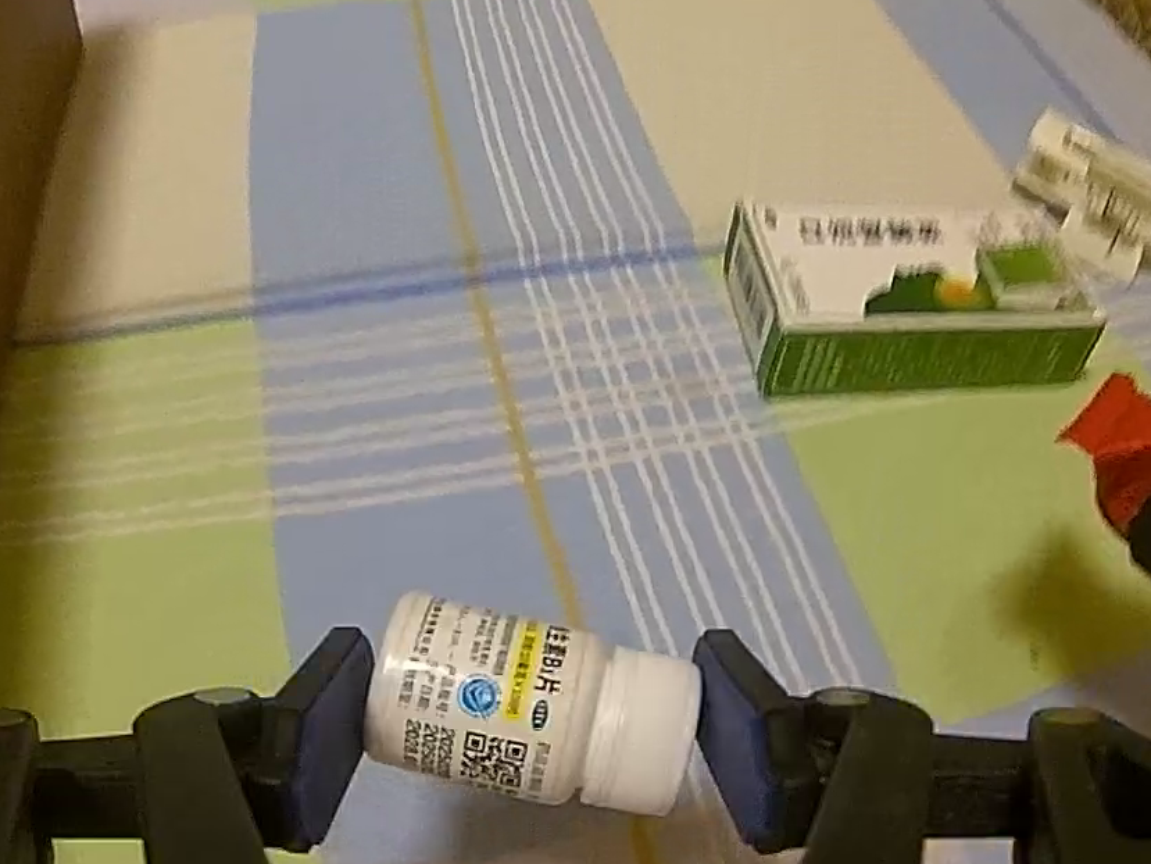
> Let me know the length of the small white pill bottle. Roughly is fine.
4 centimetres
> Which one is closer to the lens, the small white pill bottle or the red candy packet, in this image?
the small white pill bottle
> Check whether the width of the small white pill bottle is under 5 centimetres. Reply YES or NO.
YES
